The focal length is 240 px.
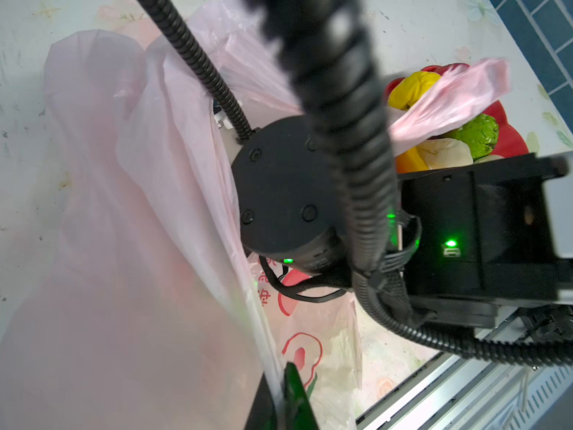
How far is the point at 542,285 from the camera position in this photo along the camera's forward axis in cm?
9.5

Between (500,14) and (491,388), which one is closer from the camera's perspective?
(491,388)

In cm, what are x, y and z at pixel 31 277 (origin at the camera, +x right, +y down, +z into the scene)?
(-26.4, 5.9, 23.5)

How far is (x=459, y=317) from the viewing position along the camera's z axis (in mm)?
108

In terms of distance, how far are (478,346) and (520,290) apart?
28 mm

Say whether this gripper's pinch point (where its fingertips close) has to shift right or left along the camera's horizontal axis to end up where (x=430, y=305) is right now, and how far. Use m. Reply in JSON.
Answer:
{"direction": "right", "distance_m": 0.073}

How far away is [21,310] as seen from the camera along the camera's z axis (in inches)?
8.88

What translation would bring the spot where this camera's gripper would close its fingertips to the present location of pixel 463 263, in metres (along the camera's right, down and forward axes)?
(0.084, -0.037, 0.021)

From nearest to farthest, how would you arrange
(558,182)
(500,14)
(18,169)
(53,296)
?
1. (558,182)
2. (53,296)
3. (18,169)
4. (500,14)

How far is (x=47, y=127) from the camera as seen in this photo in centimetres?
27.9

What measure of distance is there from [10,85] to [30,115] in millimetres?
42

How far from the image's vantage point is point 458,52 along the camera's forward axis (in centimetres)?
49.4

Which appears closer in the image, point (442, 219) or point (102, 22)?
point (442, 219)

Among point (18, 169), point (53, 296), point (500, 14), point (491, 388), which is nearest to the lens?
point (53, 296)

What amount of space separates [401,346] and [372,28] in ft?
1.593

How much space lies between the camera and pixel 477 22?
0.534m

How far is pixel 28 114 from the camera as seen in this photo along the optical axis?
0.278 m

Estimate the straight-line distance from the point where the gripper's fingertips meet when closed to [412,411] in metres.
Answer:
0.309

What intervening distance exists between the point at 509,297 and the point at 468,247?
0.90 inches

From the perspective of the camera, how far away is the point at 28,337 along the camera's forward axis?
222mm

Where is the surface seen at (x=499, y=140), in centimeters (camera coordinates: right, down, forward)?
(31.7, -10.1, 38.0)

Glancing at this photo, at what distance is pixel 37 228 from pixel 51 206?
0.025 metres

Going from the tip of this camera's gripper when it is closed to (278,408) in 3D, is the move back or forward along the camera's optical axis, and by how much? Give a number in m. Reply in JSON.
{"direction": "back", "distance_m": 0.022}

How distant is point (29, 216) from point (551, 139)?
0.836m

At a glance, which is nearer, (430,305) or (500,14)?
(430,305)

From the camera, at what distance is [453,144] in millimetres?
333

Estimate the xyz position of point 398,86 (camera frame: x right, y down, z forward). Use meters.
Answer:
(0.145, -0.155, 0.335)
